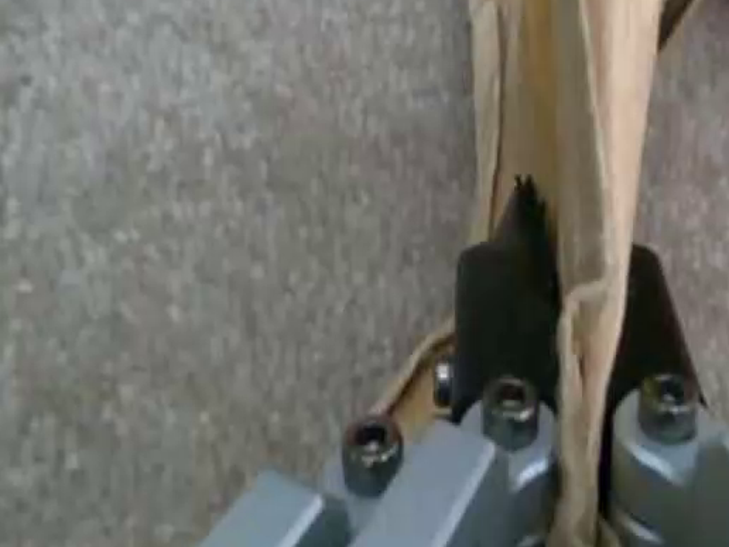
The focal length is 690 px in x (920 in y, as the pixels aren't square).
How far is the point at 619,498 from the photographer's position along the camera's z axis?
0.093 meters

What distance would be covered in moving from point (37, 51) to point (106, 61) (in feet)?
0.040

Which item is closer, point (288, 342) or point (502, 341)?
point (502, 341)

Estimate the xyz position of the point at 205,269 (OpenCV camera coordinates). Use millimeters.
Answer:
(-30, -1, 141)

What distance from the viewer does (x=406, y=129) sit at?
0.155 meters

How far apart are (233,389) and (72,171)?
0.044 metres

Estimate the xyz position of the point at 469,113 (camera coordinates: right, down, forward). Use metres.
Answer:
(0.025, -0.028, 0.159)

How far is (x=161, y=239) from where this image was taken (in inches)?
5.56

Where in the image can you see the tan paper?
[572,3]

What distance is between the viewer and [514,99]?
0.134m

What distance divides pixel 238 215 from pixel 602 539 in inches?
3.35

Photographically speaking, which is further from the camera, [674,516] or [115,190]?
[115,190]

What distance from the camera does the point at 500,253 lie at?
0.119m

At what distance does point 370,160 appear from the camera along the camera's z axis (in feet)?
0.499

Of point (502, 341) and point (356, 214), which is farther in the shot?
point (356, 214)

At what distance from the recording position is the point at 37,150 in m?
0.142

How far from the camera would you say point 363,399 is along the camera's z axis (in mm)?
140
